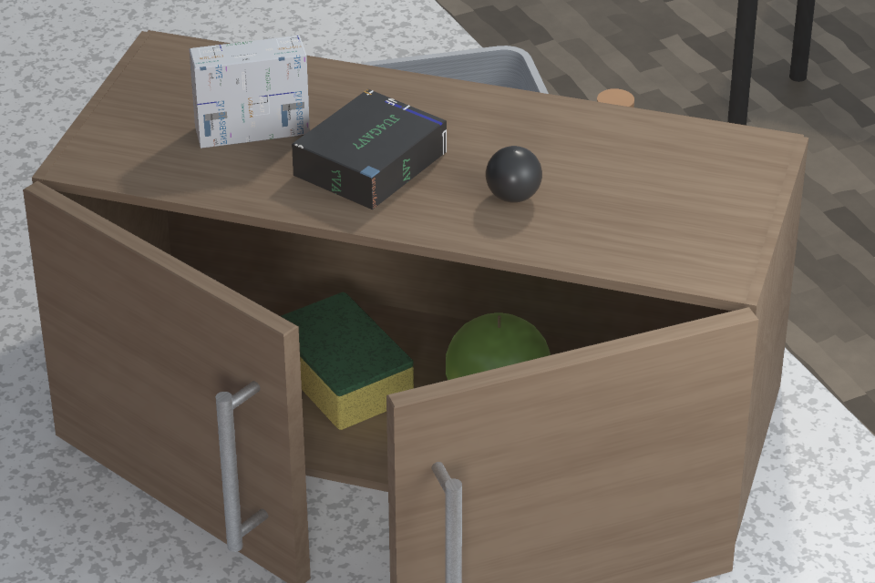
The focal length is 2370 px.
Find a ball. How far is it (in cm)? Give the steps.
Pixel: (513, 174)
Edge pixels: (514, 146), (514, 202)
Size in the image = 202 - 146 = 56 px
True size ≈ 3.9 cm
Distance from the camera = focal length · true size / size in the image = 2370 · 3.9 / 56 = 165.1 cm
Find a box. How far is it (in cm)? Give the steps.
Pixel: (250, 91)
Edge pixels: (193, 98), (307, 84)
Size in the image = √((307 - 193)² + (98 - 84)²) = 115 px
True size ≈ 8.2 cm
Distance from the camera = focal length · true size / size in the image = 2370 · 8.2 / 115 = 169.0 cm
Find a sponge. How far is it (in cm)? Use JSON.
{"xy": [348, 361], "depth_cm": 181.8}
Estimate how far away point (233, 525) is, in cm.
163.7
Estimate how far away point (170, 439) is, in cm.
170.6
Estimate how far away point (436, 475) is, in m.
1.525
